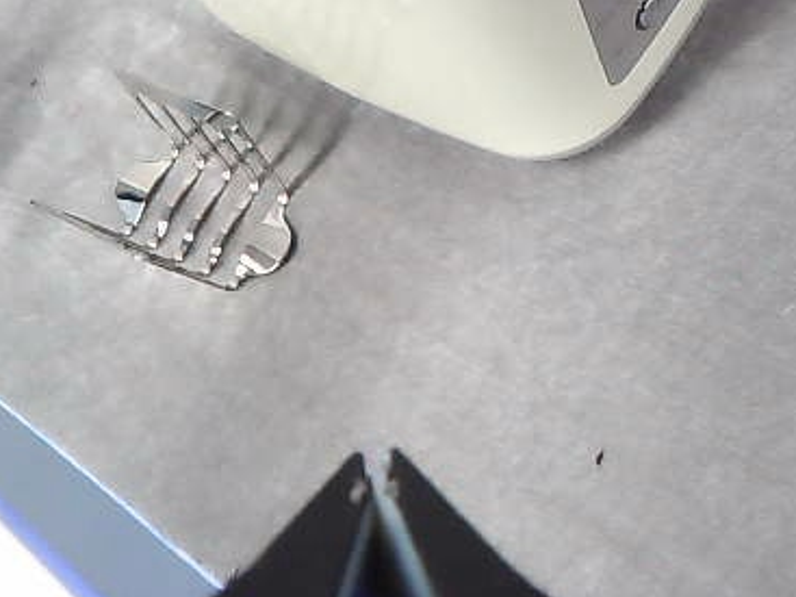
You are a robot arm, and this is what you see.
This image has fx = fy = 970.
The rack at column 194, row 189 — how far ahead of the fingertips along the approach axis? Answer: Close to 14.4 in.
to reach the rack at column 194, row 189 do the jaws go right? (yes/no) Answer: no
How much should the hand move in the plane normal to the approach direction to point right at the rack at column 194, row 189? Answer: Go 3.6 in to the left and 2.3 in down.
